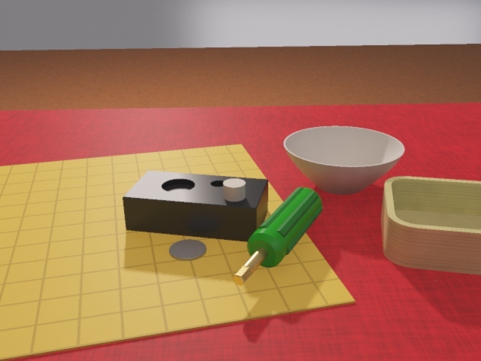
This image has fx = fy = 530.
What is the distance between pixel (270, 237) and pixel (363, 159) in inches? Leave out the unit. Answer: 7
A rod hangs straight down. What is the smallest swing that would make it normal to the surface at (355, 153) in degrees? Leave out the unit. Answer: 49
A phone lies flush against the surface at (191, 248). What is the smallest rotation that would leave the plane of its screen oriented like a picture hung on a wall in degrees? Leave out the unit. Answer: 90
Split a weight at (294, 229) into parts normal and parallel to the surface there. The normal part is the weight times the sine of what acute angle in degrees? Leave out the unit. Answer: 22
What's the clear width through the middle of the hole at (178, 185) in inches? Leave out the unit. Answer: 1
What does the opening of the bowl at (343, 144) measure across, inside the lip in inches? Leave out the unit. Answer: 4
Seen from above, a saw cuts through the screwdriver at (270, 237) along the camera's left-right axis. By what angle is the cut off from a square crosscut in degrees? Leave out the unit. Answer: 27
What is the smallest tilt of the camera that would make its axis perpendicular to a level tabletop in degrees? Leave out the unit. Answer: 66
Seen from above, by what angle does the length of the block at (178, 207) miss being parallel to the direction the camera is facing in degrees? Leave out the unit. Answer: 78
